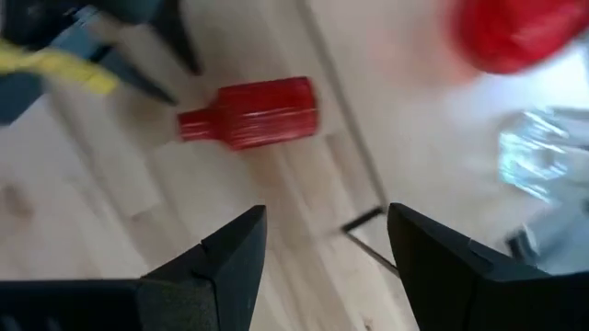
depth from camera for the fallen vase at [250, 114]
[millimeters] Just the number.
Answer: 259
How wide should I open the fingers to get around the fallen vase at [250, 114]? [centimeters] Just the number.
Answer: 5.8
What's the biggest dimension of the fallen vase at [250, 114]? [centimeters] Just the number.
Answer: 12.5
